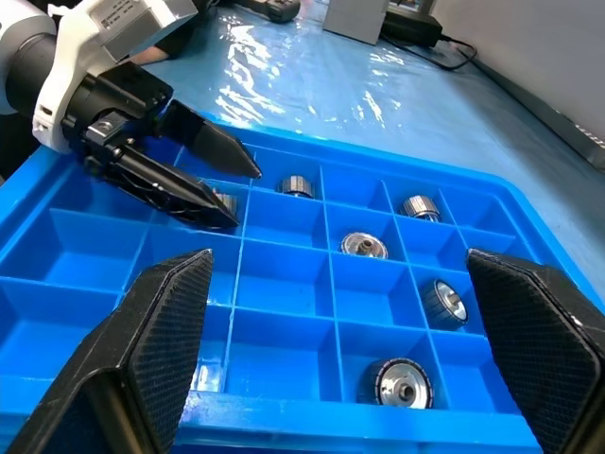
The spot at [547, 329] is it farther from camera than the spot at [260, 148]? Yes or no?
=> no
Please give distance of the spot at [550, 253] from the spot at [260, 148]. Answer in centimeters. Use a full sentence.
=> The segment joining the spot at [550, 253] and the spot at [260, 148] has a length of 23.0 cm.
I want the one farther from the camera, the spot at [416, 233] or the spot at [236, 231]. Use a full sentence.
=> Out of the spot at [416, 233] and the spot at [236, 231], the one further from the camera is the spot at [416, 233].
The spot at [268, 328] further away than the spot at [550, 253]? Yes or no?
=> no
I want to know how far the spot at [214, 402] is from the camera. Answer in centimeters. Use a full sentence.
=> The camera sees the spot at [214, 402] at a depth of 13.8 cm.
